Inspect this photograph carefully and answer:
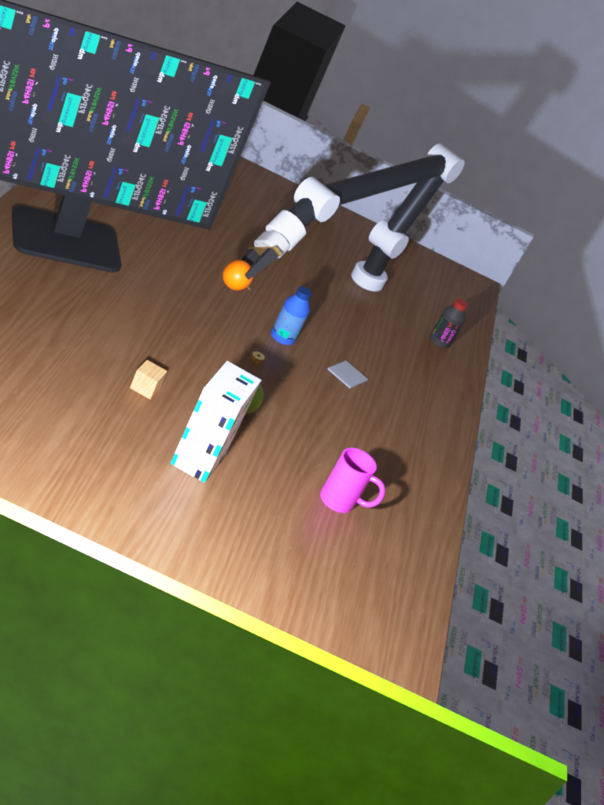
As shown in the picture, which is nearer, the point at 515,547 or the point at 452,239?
the point at 452,239

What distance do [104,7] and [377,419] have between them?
11.298 feet

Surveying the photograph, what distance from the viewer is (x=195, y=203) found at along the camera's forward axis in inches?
90.63

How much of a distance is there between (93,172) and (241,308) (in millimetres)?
413

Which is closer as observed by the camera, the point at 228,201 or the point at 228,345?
the point at 228,345

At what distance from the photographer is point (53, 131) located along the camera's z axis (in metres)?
2.131

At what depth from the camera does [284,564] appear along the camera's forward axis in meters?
1.819

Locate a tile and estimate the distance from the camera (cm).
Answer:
[348, 374], 232.6 cm

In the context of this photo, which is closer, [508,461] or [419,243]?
[419,243]

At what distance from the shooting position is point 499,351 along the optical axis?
464.2 cm

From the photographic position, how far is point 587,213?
4.557 meters

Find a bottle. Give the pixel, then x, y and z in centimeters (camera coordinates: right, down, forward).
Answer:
(449, 324), at (33.6, -17.8, 254.5)

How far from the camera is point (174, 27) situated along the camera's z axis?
526.3 cm

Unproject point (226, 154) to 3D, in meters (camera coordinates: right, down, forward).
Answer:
(-0.152, -0.498, 2.243)

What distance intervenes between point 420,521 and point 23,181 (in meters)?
1.013

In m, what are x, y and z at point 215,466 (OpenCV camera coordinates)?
(-0.149, 0.110, 1.918)

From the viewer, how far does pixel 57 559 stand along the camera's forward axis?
3.803ft

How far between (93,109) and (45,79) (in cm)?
10.5

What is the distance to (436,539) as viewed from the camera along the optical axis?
2027 millimetres
